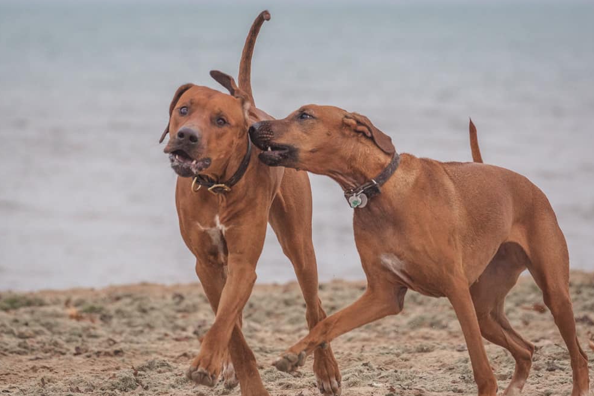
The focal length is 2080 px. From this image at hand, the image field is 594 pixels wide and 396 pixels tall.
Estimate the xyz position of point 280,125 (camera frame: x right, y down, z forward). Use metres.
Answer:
(-0.09, -0.40, 11.32)

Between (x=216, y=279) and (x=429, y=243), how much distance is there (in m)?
1.72

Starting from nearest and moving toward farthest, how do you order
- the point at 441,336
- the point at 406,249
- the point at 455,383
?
the point at 406,249 < the point at 455,383 < the point at 441,336

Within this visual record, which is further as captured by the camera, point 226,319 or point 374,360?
point 374,360

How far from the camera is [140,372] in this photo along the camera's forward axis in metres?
14.2

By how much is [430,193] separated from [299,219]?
1.86 m

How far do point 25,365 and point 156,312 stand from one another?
12.1ft

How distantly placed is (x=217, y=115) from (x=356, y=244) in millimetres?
1066

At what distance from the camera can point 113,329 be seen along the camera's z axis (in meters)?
17.5

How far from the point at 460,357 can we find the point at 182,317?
159 inches

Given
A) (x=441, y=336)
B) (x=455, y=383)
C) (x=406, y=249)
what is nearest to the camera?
(x=406, y=249)

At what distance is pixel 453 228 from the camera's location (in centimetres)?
1150

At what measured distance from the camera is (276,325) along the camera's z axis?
17984 mm

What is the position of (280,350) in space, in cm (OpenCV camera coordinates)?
(-13, 119, 1626)

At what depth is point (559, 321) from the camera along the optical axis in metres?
12.5

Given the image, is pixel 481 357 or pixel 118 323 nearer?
pixel 481 357

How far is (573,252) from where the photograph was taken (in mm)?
24178

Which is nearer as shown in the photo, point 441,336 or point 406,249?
point 406,249

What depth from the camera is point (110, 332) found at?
56.8 feet

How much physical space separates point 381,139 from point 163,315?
730cm

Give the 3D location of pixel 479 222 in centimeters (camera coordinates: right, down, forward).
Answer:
(104, 14, 1189)

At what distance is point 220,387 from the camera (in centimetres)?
1371

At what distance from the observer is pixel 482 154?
39.2 meters
